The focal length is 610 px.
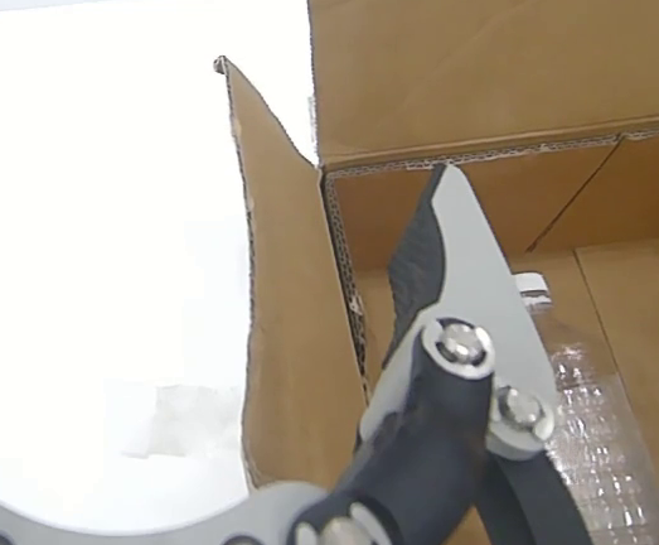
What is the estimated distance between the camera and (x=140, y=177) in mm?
490

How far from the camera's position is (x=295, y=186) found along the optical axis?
0.272m

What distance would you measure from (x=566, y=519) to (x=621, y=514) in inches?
13.68

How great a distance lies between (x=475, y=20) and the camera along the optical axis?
292 millimetres

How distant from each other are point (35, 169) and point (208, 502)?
295 millimetres

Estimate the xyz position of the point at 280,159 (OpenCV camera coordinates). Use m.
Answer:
(-0.019, -0.047, 0.260)

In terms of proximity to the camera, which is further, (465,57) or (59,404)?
(59,404)

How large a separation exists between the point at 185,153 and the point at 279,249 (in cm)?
31.1

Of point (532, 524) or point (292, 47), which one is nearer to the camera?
point (532, 524)

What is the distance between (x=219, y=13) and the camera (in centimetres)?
55.3

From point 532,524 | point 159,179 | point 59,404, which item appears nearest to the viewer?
point 532,524

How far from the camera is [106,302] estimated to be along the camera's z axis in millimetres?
452

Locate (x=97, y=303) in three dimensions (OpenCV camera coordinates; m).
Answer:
(-0.172, 0.029, 0.452)

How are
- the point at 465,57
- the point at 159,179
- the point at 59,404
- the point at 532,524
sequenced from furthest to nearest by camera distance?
1. the point at 159,179
2. the point at 59,404
3. the point at 465,57
4. the point at 532,524

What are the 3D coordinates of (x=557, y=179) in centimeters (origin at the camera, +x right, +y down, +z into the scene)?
(12.3, -5.3, 38.3)

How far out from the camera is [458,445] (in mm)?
88

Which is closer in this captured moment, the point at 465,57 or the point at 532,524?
the point at 532,524

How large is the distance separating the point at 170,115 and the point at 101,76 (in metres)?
0.085

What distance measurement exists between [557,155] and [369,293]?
165mm

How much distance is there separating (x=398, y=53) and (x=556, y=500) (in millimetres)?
235

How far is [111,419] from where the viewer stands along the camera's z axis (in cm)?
42.7

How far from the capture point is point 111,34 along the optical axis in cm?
53.7

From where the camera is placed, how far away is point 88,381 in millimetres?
433
